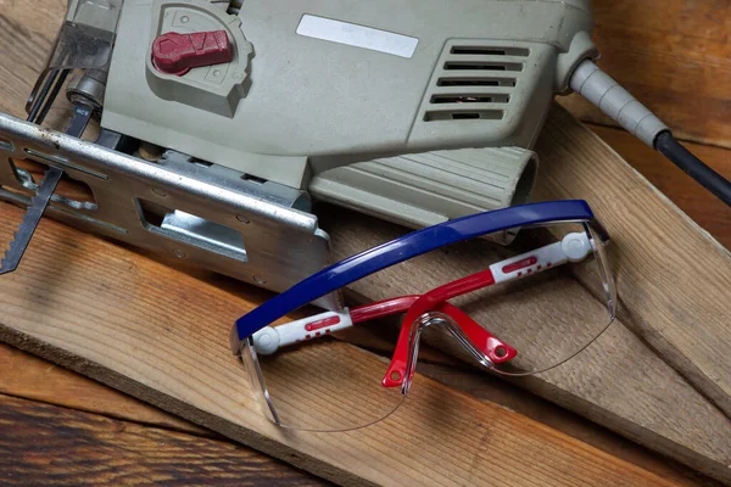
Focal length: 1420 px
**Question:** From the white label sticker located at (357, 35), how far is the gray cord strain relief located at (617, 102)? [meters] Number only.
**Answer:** 0.113

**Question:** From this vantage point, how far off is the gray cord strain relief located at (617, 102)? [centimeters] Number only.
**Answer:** 60.1

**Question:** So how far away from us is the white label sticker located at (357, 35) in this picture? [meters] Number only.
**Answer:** 0.592

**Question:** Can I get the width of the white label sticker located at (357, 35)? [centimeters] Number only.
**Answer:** 0.9

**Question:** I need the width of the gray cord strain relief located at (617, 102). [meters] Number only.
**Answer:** 0.013

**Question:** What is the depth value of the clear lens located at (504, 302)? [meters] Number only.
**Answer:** 0.614

